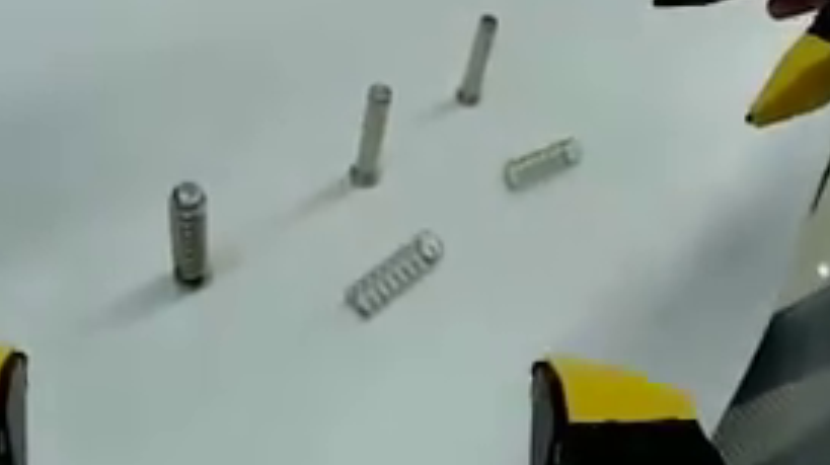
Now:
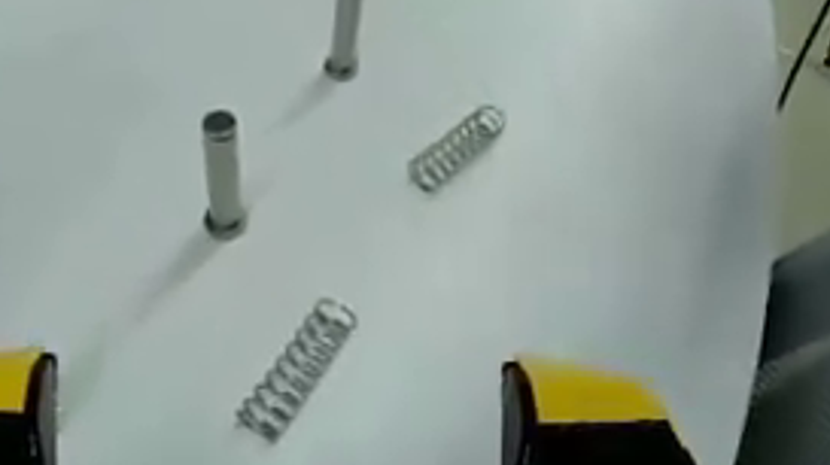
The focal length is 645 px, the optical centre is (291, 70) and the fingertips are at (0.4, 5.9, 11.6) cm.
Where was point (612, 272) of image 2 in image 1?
[638, 274]
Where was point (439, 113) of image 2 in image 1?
[534, 135]
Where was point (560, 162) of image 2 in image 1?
[617, 192]
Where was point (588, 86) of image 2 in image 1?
[653, 145]
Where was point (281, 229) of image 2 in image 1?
[401, 190]
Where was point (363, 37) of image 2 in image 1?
[487, 75]
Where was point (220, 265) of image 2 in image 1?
[351, 203]
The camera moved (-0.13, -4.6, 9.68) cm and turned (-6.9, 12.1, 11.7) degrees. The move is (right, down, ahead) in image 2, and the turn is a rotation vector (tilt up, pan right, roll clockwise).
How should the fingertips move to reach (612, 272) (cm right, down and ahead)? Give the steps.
Match in image 1: (638, 274)
Lens distortion: noticeable, but triangulation still works here
With the camera's turn undone = (638, 274) rotated by (6.9, -12.1, -11.7) degrees = (495, 125)
Disparity in y = 125 - 272 = -147 px
Pixels from centre = 125 - 70 = 55 px
Depth = (focal length * move down - pixels from centre * move ahead) / disparity = (645 * (-4.6) - 55 * 9.68) / (-147) = (-2967 - 532.4) / (-147) = -3499.4 / (-147) = 23.8 cm
Right of the camera ≈ 13.5 cm
Down from the camera ≈ 8.5 cm
From the fingertips = (right, down, depth) - fingertips = (13.5, 8.5, 23.8) - (0.4, 5.9, 11.6) = (13.1, 2.6, 12.2) cm
Is that point where the fingertips would close? no
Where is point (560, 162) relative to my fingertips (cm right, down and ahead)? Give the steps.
Match in image 1: (617, 192)
Lens distortion: noticeable, but triangulation still works here
With the camera's turn undone = (617, 192) rotated by (6.9, -12.1, -11.7) degrees = (467, 58)
Disparity in y = 58 - 162 = -104 px
Pixels from centre = 58 - 70 = -12 px
Depth = (focal length * move down - pixels from centre * move ahead) / disparity = (645 * (-4.6) - (-12) * 9.68) / (-104) = (-2967 - (-116.16)) / (-104) = -2850.84 / (-104) = 27.4 cm
Right of the camera ≈ 12.3 cm
Down from the camera ≈ 4.2 cm
From the fingertips = (right, down, depth) - fingertips = (12.3, 4.2, 27.4) - (0.4, 5.9, 11.6) = (11.9, -1.7, 15.8) cm
Is that point where the fingertips would close? no
